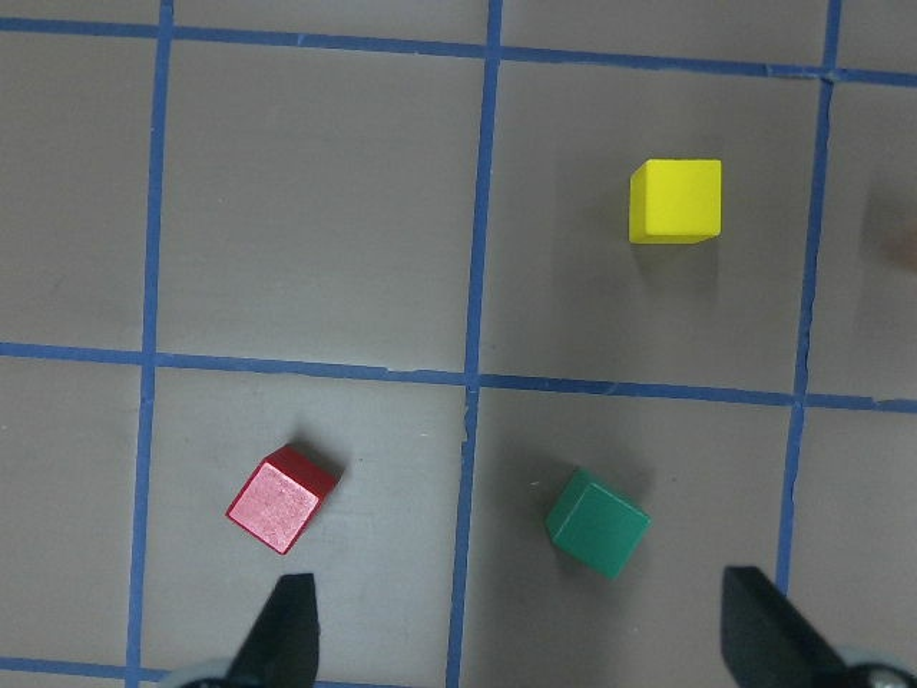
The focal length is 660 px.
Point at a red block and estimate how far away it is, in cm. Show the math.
Pixel: (288, 488)
Endpoints: (255, 535), (307, 460)
Apparent span = sqrt((307 - 255)^2 + (535 - 460)^2) = 91 px
Actual span: about 6.2 cm
Distance = focal length * actual span / apparent span = 660 * 6.2 / 91 = 45.0 cm
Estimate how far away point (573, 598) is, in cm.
49.5
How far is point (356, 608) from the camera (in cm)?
49.7
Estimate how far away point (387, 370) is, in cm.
48.9
